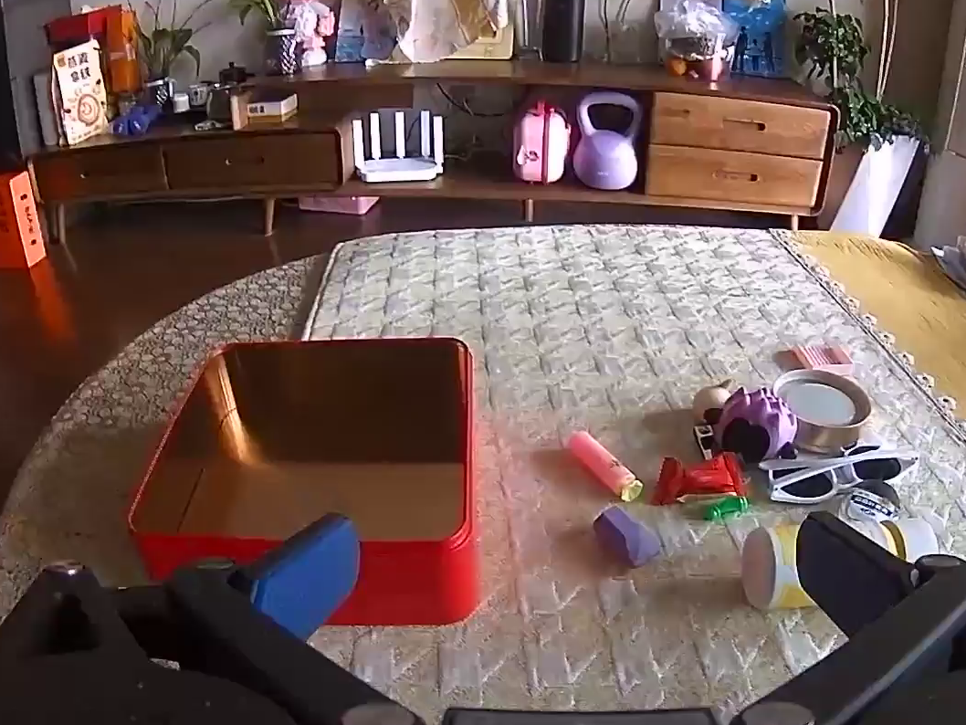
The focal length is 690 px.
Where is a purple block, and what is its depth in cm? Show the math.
Location: (625, 535)
Endpoints: (600, 514), (650, 561)
Apparent size = √((650 - 600)² + (561 - 514)²) = 69 px
Physical size ≈ 3.9 cm
Depth = focal length × physical size / apparent size = 690 × 3.9 / 69 = 39.0 cm
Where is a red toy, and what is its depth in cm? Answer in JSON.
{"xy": [697, 478], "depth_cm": 40.4}
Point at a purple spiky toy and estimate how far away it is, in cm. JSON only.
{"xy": [756, 421], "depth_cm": 42.7}
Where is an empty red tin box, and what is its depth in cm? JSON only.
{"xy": [330, 447], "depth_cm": 43.6}
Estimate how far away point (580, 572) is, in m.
0.37
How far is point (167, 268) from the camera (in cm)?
171.1
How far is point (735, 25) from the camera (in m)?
1.75
